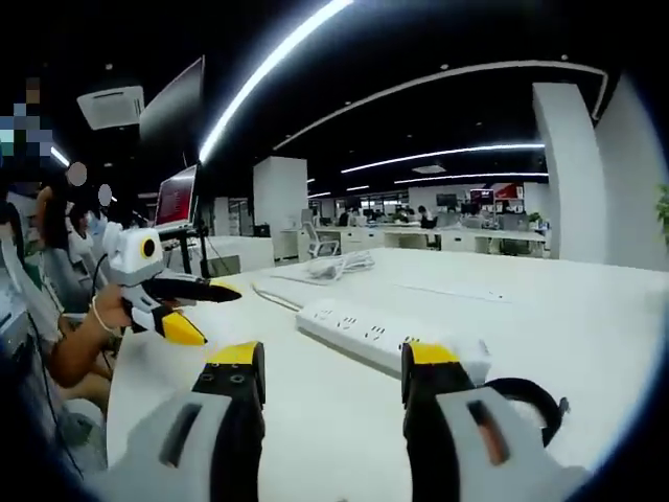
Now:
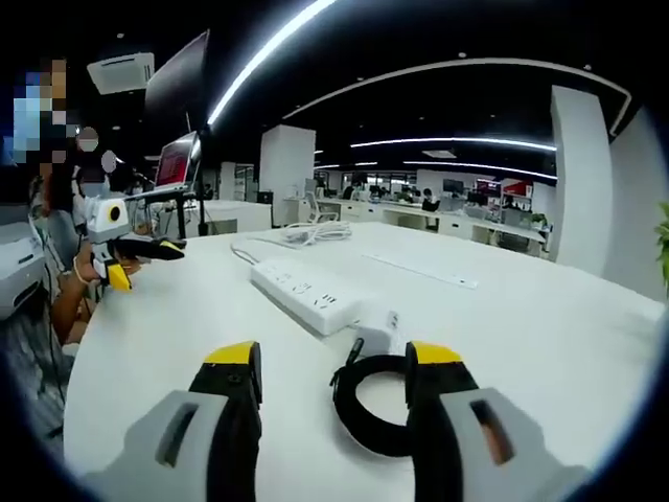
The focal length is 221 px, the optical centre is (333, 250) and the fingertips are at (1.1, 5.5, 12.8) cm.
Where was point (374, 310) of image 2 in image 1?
[463, 343]
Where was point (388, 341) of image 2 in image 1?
[485, 370]
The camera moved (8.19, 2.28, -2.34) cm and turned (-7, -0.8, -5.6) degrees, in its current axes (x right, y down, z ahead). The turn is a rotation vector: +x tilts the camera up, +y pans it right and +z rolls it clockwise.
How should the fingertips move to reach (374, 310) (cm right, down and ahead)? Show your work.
In image 1: (463, 343)
Lens distortion: too large to triangulate
Estimated depth ≈ 21.1 cm
Right of the camera ≈ 4.1 cm
Down from the camera ≈ 6.0 cm
Offset = (right, down, depth) - fingertips = (4.1, 6.0, 21.1) - (1.1, 5.5, 12.8) = (3.0, 0.5, 8.3) cm
Between the fingers? no
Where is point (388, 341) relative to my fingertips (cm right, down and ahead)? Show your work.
In image 1: (485, 370)
Lens distortion: too large to triangulate
Estimated depth ≈ 17.7 cm
Right of the camera ≈ 4.8 cm
Down from the camera ≈ 8.0 cm
Offset = (right, down, depth) - fingertips = (4.8, 8.0, 17.7) - (1.1, 5.5, 12.8) = (3.7, 2.5, 4.9) cm
Between the fingers? no
